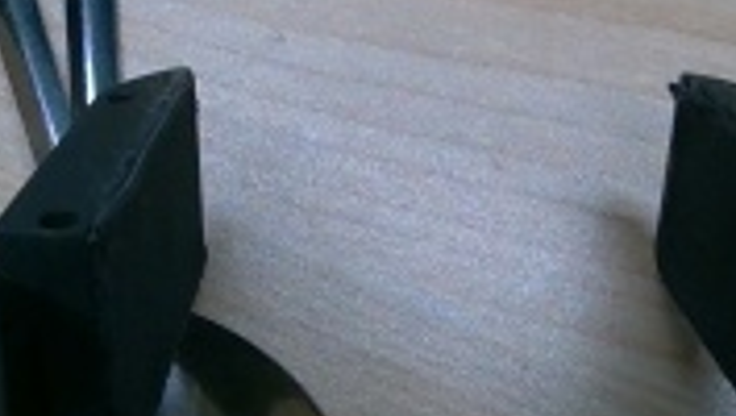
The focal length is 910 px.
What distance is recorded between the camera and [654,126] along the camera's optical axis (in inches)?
4.57

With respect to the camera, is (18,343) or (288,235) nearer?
(18,343)

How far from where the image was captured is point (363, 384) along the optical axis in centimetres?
10.2

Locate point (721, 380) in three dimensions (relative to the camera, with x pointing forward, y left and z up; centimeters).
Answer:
(10.3, -3.9, -1.9)

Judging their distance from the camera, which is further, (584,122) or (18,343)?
(584,122)

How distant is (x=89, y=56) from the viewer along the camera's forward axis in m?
0.117

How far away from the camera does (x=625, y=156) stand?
0.374 feet

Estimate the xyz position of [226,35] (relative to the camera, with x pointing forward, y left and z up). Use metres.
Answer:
(0.120, 0.019, 0.023)

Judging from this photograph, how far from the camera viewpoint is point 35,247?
65 millimetres

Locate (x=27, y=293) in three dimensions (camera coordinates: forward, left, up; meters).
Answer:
(0.066, 0.025, -0.006)

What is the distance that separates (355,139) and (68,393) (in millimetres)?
55

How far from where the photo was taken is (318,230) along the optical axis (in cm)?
10.9

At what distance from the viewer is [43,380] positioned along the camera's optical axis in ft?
0.226

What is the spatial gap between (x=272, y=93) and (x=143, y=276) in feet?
0.154

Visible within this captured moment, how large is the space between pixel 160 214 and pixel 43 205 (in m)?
0.013

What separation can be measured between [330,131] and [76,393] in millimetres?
54

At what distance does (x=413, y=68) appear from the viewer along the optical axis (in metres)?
0.119

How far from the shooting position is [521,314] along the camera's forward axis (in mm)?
106

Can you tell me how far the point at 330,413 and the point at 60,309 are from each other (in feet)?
0.137

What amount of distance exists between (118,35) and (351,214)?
41 mm

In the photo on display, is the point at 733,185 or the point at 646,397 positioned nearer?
the point at 733,185
